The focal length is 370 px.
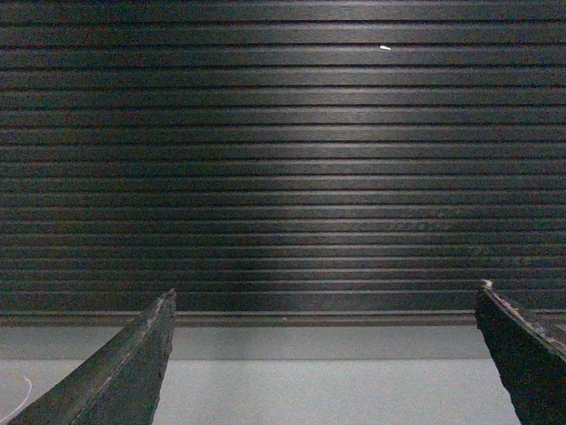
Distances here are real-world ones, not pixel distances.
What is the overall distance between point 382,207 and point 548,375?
44.0 centimetres

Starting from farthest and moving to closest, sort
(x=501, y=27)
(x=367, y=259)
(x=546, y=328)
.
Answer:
1. (x=367, y=259)
2. (x=501, y=27)
3. (x=546, y=328)

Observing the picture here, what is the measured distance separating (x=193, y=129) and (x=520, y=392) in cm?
42.9

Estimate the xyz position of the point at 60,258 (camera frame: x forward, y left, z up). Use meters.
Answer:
(0.548, 0.334, -0.070)

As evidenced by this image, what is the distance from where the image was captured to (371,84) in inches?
16.72

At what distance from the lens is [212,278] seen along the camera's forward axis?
563 mm

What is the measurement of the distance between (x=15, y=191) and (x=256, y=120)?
13.55 inches

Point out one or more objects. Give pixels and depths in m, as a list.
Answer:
- tiny white fleck (385, 47): 0.409 m

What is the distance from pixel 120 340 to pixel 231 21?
15.61 inches

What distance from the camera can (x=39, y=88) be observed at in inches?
17.02

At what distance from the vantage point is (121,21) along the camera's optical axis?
40.2 centimetres

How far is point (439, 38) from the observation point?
0.405m

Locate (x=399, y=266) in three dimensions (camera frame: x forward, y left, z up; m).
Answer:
(0.549, -0.177, -0.082)

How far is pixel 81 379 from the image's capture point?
70 millimetres

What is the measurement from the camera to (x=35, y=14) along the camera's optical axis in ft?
1.313

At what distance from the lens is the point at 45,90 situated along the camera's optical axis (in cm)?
43.3

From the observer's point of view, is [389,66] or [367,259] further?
[367,259]

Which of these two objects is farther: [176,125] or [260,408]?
[260,408]
